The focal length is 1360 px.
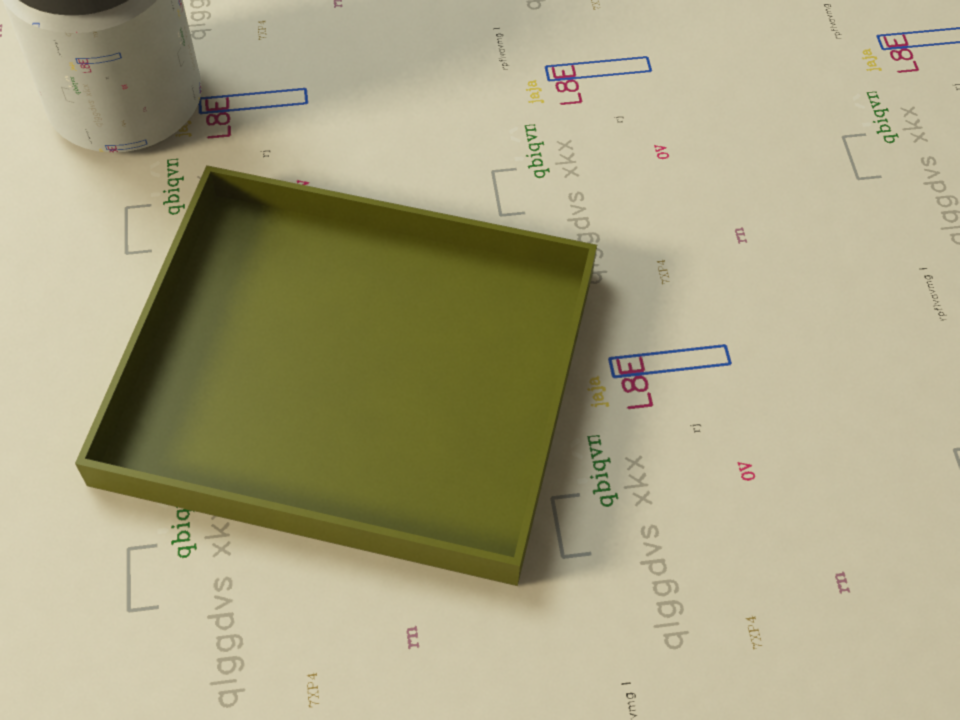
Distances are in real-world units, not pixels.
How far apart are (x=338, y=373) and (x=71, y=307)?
0.403 ft

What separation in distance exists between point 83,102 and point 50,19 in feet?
0.153

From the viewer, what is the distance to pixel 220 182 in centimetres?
61.1

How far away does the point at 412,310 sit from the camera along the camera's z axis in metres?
0.590

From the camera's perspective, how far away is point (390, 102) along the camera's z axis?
655 mm

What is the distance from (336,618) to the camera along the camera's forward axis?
0.521 m

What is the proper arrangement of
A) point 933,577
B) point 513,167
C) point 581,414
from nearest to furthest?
point 933,577
point 581,414
point 513,167

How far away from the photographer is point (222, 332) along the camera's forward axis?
58.3cm

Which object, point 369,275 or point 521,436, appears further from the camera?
point 369,275

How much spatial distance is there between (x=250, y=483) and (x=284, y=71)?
0.735 ft

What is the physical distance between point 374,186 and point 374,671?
23.0 cm

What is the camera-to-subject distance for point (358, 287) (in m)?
0.596

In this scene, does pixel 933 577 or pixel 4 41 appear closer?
pixel 933 577

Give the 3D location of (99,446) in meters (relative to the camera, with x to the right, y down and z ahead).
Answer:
(-0.152, 0.035, 0.544)

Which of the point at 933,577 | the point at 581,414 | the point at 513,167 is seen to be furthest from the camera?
the point at 513,167

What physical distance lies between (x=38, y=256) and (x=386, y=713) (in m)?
0.261

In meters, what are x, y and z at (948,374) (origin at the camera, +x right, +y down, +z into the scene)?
(0.200, 0.006, 0.581)

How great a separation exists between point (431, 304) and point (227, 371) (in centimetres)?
9.2

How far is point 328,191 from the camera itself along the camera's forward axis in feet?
1.971

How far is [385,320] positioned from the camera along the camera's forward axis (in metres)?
0.587

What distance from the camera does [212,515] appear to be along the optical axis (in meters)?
0.542

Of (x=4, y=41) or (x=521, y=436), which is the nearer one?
(x=521, y=436)

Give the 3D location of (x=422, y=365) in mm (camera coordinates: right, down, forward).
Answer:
(-24, 2, 576)
